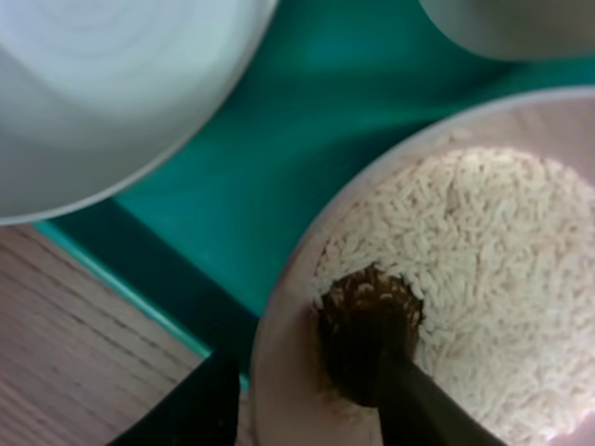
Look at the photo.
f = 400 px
[request] Does the gap between the lens and the spot at pixel (92, 359) exceed 6 cm? (Y/N)
[reply] Y
[request] Estimate the distance that separates the spot at pixel (455, 416) and the spot at pixel (396, 359). (in centimeters)
[reply] Around 2.3 cm
[request] Camera-to-spot at pixel (455, 416) range? (in centimeters)
[reply] Around 6.1 cm
[request] How far into the scene is the spot at pixel (232, 264), counting from the camera? (in centimeters)
[reply] Around 12.4 cm
[request] Give the range difference of the spot at pixel (127, 253) relative to the spot at pixel (396, 359). (in centimeters)
[reply] Around 3.3 cm
[request] Work out how far the spot at pixel (389, 358) is from the camera's viewpoint. (in centimeters)
[reply] Around 8.6 cm
[request] What's the distance from my viewpoint to the spot at pixel (409, 311)? (in centimeters)
[reply] Around 10.5 cm
